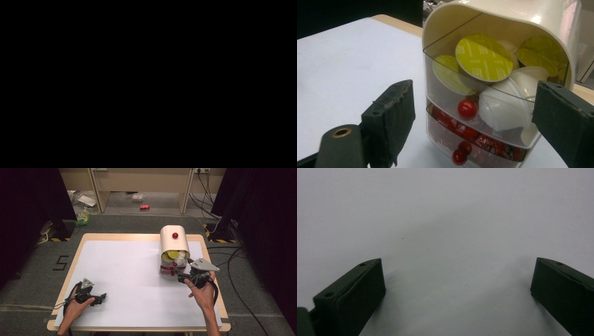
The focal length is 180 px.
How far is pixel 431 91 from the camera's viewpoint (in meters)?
0.189

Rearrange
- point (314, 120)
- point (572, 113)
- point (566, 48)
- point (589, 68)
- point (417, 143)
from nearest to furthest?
point (572, 113), point (566, 48), point (417, 143), point (314, 120), point (589, 68)

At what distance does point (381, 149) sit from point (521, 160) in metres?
0.156

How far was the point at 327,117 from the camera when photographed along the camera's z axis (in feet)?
1.017

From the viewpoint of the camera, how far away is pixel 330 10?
2.701 feet

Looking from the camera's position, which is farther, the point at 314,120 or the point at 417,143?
the point at 314,120

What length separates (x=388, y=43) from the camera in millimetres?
493

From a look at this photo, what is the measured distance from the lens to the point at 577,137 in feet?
0.209

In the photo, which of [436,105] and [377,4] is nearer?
[436,105]

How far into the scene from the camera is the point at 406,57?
0.448 meters

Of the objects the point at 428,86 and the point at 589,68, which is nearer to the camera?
the point at 428,86

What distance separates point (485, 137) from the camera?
182 mm

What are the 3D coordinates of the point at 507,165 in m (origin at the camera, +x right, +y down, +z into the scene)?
(0.066, 0.087, 0.194)

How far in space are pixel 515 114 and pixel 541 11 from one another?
0.082 metres

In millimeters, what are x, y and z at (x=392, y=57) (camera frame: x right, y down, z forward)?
(-125, -63, 445)

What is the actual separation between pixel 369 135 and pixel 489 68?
116 millimetres

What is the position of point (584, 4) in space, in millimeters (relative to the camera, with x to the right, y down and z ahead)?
(944, -539, 1164)

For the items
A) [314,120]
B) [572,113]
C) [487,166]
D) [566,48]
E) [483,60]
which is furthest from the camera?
[314,120]

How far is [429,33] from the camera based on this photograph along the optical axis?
0.166 m

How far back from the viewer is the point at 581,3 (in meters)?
1.167

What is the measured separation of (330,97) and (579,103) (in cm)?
37.7

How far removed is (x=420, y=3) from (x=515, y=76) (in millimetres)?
1302

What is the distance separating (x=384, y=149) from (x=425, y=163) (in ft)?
0.673
